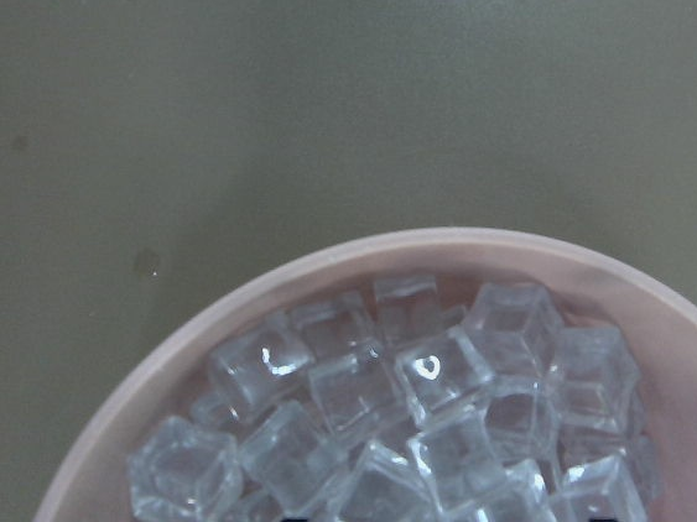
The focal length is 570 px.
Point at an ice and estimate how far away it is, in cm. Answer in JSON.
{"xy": [186, 475], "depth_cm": 16.0}
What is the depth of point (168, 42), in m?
0.226
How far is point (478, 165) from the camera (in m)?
0.240
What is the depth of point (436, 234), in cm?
13.7
